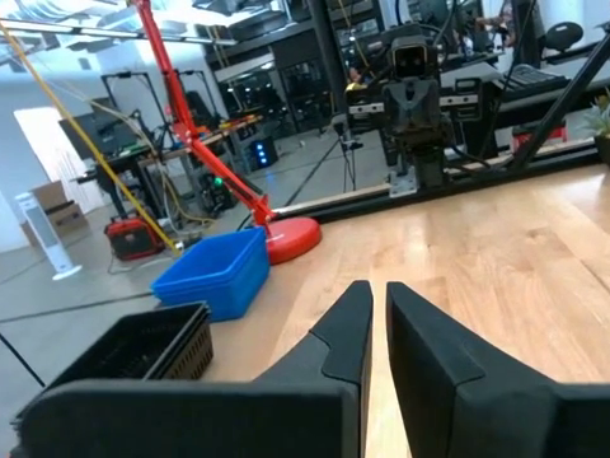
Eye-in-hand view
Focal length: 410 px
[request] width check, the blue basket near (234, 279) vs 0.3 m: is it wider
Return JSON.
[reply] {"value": false}
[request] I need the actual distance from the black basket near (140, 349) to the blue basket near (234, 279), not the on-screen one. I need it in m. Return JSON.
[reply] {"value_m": 0.129}
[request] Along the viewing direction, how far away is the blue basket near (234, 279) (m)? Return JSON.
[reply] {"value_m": 0.507}
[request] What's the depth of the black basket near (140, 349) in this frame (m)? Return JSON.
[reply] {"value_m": 0.463}
